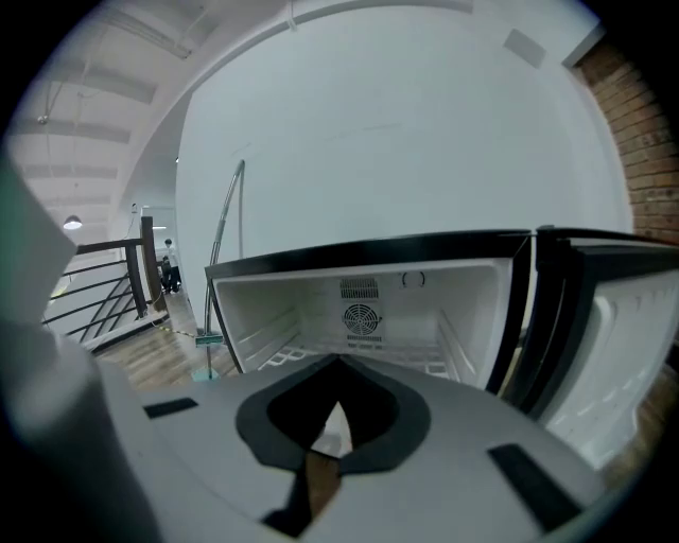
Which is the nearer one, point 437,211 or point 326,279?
point 326,279

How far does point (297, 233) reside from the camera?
1.883 ft

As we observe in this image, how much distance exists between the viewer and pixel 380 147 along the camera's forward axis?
45.0 cm

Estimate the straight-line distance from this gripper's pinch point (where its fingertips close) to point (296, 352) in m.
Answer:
0.279

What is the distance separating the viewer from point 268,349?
1.046ft

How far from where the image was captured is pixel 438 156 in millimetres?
408

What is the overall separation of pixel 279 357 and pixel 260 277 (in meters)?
0.239

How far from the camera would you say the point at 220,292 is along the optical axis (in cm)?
22.7

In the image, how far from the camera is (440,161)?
41.0 cm

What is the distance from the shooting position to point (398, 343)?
0.348 metres

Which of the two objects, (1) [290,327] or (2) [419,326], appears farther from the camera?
(1) [290,327]

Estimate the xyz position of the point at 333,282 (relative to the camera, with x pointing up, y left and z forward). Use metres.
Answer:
(-0.024, 0.017, 0.379)

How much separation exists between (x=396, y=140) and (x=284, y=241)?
54.0cm

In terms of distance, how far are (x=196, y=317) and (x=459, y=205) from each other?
1.550m

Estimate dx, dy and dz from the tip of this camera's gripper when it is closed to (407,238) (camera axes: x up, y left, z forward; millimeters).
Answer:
(79, -57, 6)

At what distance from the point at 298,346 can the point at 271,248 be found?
410 mm

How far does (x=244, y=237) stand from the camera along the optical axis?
2.105 ft

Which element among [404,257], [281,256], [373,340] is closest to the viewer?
[404,257]

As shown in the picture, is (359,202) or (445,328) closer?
(445,328)

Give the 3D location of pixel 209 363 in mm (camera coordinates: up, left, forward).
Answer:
(-391, 565, 520)

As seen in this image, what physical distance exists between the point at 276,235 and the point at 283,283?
30.2cm

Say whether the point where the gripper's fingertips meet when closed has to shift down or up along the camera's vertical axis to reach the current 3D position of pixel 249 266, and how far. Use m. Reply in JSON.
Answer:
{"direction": "up", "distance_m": 0.060}

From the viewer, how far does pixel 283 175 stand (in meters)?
0.550

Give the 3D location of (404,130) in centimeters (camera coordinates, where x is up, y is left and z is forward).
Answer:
(48.2, -21.7, 41.7)

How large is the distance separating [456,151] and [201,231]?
48.96 inches

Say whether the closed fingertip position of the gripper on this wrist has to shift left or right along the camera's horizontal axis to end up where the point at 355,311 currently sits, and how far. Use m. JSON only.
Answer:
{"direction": "right", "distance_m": 0.042}

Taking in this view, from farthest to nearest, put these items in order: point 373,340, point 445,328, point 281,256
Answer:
1. point 373,340
2. point 445,328
3. point 281,256
